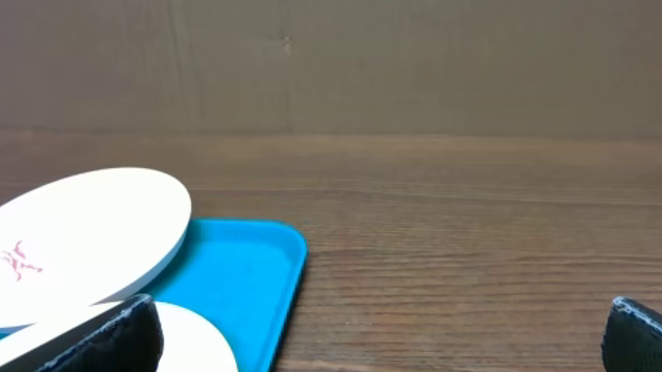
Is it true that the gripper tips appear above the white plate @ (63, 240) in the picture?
No
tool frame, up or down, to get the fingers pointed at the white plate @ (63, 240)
Down
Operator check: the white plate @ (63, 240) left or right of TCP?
Left
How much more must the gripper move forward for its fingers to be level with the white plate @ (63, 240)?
26.0 cm
